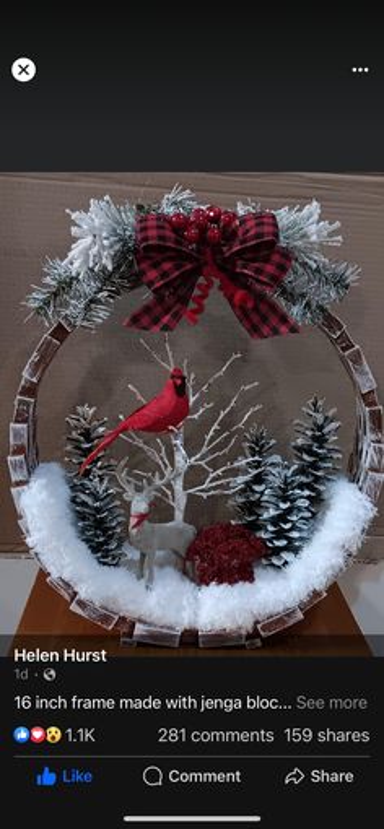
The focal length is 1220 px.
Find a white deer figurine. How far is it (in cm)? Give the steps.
Pixel: (152, 530)
Edge pixels: (121, 467), (152, 585)
Apparent span = sqrt((152 - 121)^2 + (585 - 467)^2) = 122 px
True span: about 13.5 cm
Depth = focal length * true span / apparent span = 1220 * 13.5 / 122 = 135.0 cm
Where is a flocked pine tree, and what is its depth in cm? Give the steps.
Pixel: (93, 488)
Edge pixels: (78, 407), (109, 564)
Apparent span = sqrt((109 - 78)^2 + (564 - 407)^2) = 160 px
True span: about 17.9 cm
Depth = focal length * true span / apparent span = 1220 * 17.9 / 160 = 136.5 cm
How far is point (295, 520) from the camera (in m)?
1.354
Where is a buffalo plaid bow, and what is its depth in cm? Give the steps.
Pixel: (222, 262)
Edge pixels: (139, 270), (283, 277)
Apparent span = sqrt((283 - 139)^2 + (277 - 270)^2) = 144 px
True span: about 14.8 cm
Depth = focal length * true span / apparent span = 1220 * 14.8 / 144 = 125.4 cm
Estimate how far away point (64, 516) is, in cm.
132.0
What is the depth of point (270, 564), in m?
1.363
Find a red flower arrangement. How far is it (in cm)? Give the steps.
Pixel: (225, 553)
Edge pixels: (186, 558), (266, 548)
Apparent span = sqrt((266 - 186)^2 + (558 - 548)^2) = 81 px
True span: about 8.9 cm
Depth = focal length * true span / apparent span = 1220 * 8.9 / 81 = 134.0 cm
